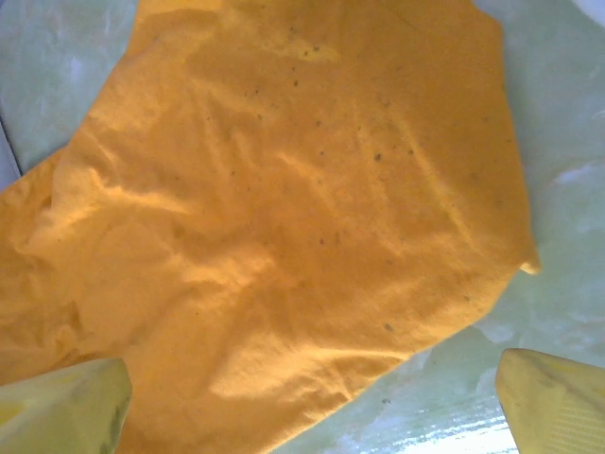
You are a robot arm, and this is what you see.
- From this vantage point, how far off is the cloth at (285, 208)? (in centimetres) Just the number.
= 21.0
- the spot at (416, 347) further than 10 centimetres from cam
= yes
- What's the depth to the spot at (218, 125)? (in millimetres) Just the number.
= 233
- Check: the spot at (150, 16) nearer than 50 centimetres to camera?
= yes
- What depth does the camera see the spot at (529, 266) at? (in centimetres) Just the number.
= 15.8
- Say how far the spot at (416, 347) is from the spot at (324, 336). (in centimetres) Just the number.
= 4.9
